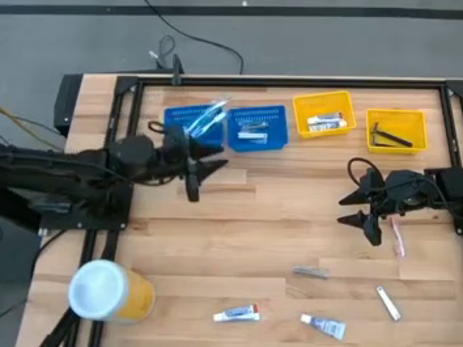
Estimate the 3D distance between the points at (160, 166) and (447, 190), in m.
0.571
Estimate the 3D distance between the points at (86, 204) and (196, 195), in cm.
28.1
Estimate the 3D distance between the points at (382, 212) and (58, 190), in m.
0.684
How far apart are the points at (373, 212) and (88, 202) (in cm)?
61.8
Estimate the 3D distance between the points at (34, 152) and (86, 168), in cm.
9.3
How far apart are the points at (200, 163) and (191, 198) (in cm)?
7.4
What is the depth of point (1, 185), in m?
0.813
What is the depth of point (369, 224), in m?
0.854
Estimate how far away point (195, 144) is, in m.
0.884
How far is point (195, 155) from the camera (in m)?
0.908
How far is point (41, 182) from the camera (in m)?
0.845
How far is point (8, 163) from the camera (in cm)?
73.7
